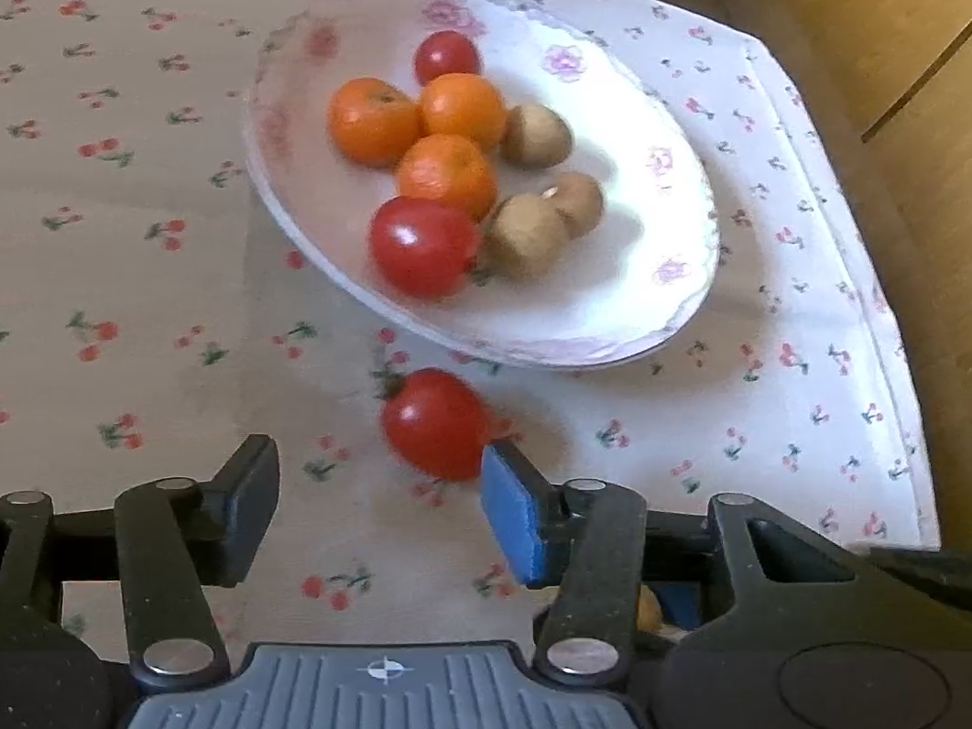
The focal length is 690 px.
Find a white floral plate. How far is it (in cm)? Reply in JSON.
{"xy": [627, 286], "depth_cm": 24.3}
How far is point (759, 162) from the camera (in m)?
0.33
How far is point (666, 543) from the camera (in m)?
0.09
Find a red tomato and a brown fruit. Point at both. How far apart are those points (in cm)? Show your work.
Red tomato: pixel (434, 422), depth ≈ 19.0 cm
Brown fruit: pixel (577, 195), depth ≈ 23.7 cm
Gap across the image ≈ 9.0 cm
Depth gap = 23.7 − 19.0 = 4.7 cm
Distance = √(gap across the image² + depth gap²) = √(9.0² + 4.7²) = 10.2 cm
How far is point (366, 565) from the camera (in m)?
0.18
